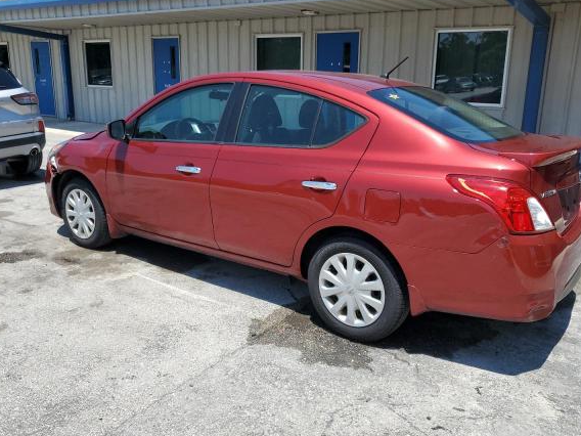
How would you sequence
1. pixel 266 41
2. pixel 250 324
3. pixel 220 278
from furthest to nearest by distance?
pixel 266 41 → pixel 220 278 → pixel 250 324

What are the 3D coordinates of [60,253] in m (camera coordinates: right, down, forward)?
(-2.12, 0.33, 5.06)

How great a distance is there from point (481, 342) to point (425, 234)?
0.98 metres

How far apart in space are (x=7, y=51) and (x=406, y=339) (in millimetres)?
17944

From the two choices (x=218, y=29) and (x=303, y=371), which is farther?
(x=218, y=29)

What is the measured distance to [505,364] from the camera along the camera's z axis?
3190 millimetres

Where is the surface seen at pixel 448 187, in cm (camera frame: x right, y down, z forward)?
(85, -16, 289)

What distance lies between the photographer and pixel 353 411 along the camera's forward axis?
2.73m

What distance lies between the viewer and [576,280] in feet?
10.9

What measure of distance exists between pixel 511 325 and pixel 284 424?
1.86 metres

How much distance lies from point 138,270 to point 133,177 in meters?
0.80

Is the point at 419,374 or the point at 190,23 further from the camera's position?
the point at 190,23

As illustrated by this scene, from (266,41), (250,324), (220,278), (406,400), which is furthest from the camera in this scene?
(266,41)

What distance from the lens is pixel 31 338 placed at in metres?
3.49

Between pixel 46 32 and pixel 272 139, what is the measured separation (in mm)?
13978

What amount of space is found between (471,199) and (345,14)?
321 inches

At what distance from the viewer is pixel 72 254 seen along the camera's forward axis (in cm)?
504

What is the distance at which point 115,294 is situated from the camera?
4159mm

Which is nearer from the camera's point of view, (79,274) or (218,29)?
(79,274)

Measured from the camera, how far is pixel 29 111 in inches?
303

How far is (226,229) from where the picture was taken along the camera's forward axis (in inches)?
155

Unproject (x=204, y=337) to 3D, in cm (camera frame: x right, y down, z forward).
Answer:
(-55, 76, 350)

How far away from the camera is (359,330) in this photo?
3373 millimetres
